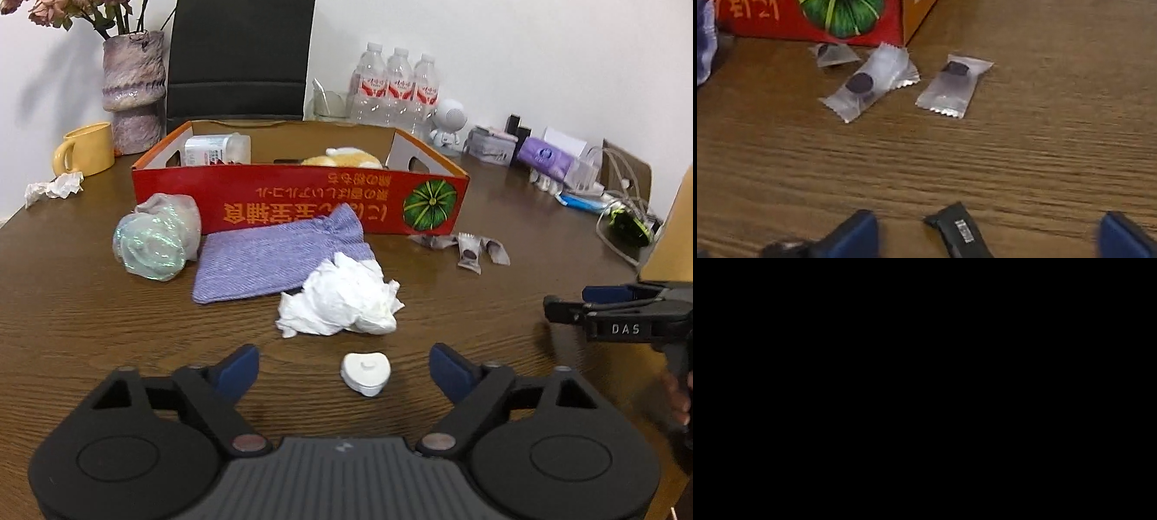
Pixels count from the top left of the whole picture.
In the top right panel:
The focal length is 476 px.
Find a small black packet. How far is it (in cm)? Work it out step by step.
Pixel: (966, 247)
Edge pixels: (949, 257), (984, 240)
Size in the image = sqrt((984 - 949)**2 + (257 - 240)**2) = 39 px
True size ~ 1.4 cm
Depth = focal length * true size / size in the image = 476 * 1.4 / 39 = 17.1 cm
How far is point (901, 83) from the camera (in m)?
0.246
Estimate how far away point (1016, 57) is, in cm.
27.7
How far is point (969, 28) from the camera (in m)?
0.306
